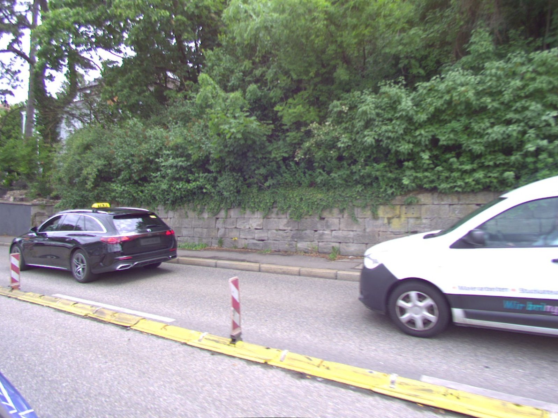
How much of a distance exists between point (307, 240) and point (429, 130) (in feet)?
12.4

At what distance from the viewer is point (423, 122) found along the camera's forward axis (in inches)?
291

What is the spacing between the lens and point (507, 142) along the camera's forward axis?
21.9 ft

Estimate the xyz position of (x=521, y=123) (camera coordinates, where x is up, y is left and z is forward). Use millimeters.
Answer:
(1510, -4380, 6357)

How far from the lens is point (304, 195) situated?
29.4ft

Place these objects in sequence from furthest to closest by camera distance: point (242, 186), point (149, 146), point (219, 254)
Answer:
point (149, 146), point (242, 186), point (219, 254)

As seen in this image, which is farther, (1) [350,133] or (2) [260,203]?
(2) [260,203]

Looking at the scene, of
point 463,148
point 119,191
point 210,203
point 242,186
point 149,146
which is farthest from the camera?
point 119,191

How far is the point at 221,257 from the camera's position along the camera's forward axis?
8701mm

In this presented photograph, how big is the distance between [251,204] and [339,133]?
322 centimetres

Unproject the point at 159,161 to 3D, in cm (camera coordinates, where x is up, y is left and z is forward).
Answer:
(144, 370, 1074)

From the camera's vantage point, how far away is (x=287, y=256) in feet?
28.5

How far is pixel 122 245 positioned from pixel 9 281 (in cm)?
320

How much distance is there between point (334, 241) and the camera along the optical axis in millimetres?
8541

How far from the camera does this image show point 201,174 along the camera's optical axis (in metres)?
10.1

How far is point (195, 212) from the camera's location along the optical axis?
11044mm

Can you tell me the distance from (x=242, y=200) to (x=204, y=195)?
4.98 ft

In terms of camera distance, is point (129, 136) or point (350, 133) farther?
point (129, 136)

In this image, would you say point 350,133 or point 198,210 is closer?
point 350,133

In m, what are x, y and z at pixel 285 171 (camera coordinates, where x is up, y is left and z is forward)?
(0.99, -0.17, 9.49)

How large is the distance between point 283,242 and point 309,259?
133 centimetres

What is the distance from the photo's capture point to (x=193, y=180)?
11087mm

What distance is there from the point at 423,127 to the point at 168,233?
5.74 m
